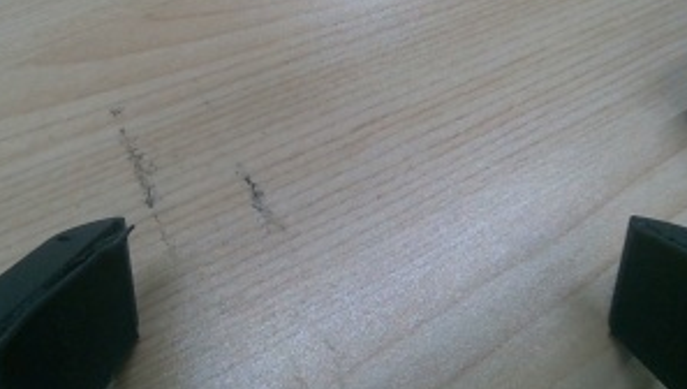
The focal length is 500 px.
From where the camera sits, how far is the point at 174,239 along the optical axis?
10.4cm

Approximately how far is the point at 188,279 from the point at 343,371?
3.6 centimetres

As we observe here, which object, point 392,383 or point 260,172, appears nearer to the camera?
point 392,383

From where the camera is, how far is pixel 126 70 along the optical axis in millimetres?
124

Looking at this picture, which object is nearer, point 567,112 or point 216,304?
point 216,304

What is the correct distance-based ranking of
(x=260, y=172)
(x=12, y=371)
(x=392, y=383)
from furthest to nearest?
1. (x=260, y=172)
2. (x=392, y=383)
3. (x=12, y=371)

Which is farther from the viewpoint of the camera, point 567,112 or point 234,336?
point 567,112

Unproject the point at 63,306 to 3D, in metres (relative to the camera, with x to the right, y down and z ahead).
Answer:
(-0.037, 0.015, 0.063)

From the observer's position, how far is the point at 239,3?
0.14m

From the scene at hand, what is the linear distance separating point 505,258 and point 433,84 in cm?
4.6

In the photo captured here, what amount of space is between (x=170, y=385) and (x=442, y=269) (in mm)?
57

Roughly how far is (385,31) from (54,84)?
0.279 ft

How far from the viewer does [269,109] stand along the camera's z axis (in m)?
0.12

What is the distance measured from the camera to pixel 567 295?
10.1 centimetres

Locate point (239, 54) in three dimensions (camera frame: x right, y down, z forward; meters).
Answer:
(-0.027, -0.036, 0.128)

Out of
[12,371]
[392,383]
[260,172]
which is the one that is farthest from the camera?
[260,172]

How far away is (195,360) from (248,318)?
12mm

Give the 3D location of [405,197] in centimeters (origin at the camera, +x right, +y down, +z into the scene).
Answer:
(1.3, 0.1, 11.0)

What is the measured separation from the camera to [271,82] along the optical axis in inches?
4.88

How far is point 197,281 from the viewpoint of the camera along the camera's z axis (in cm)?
9.9

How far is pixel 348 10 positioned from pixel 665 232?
0.09 meters

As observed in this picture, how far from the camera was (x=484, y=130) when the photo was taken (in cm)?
11.9

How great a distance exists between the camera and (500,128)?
4.71 inches
